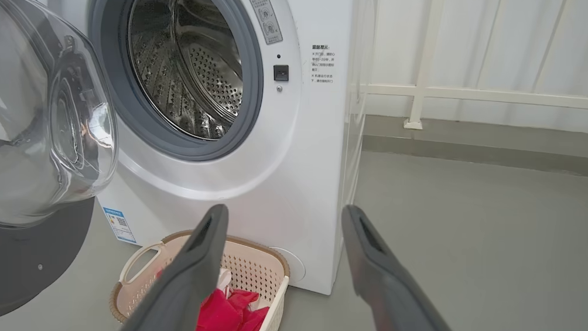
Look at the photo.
the spot at pixel (445, 73) range from camera - 48.6 inches
distance from camera to the clothes @ (222, 323) - 17.9 inches
spatial distance the machine @ (305, 190) to the basket @ (276, 307) - 7.5 inches
foreground pick, the white railing @ (487, 94) vs the machine @ (305, 190) - the machine
foreground pick, the spot at pixel (450, 36) vs the basket @ (276, 307) - the basket @ (276, 307)
Euclidean distance the clothes @ (222, 323) to the white railing @ (487, 94) - 49.1 inches
the spot at pixel (424, 152) depth - 47.1 inches
